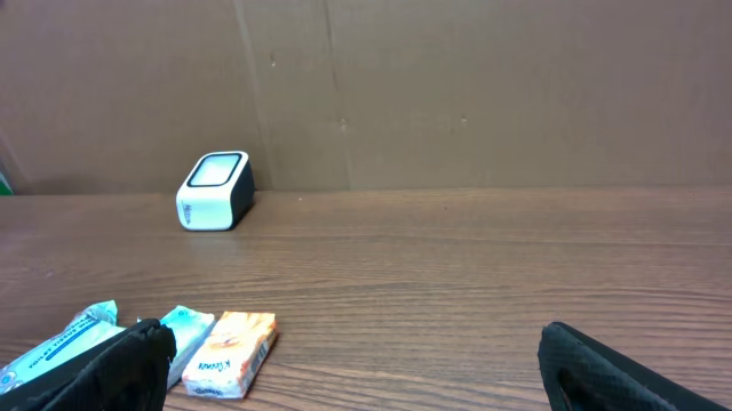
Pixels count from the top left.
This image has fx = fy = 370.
If I'm looking through this camera, how far away is the spot at pixel 156,37? Tell me briefly.
Somewhere near 24.2 in.

From this vantage point, how far off is the spot at pixel 620,209? Answer in a sentence.
The depth is 19.7 in.

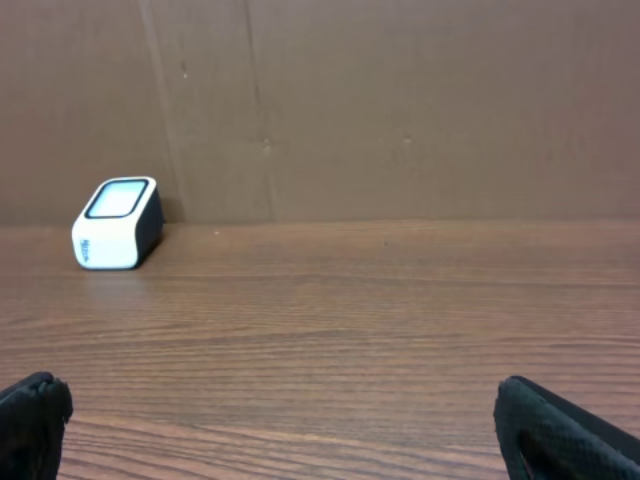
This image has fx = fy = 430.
If I'm looking through this camera, how far away is the spot at pixel 51,32? Tell me briefly.
Somewhere near 22.8 in.

From this vantage point, how far off is the spot at pixel 311,343? Answer in a sentence.
The depth is 15.6 in.

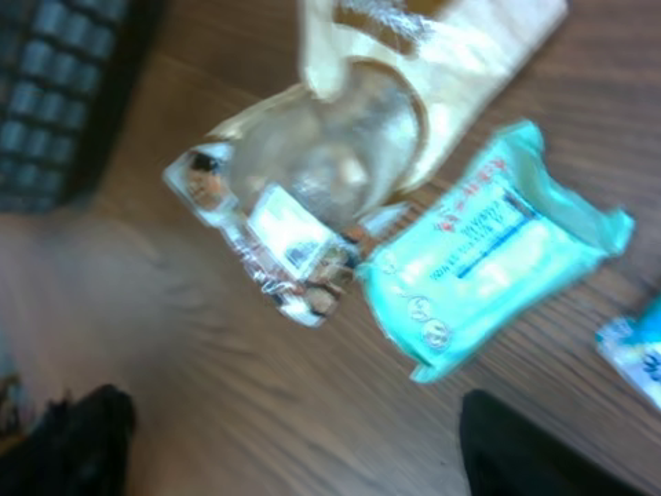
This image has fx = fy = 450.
If I'm looking through this camera, how far away is the spot at pixel 210,240? Tell me briefly.
Somewhere near 14.2 in.

From this vantage point, how far off is the spot at pixel 539,207? Answer in a sentence.
The depth is 7.7 in.

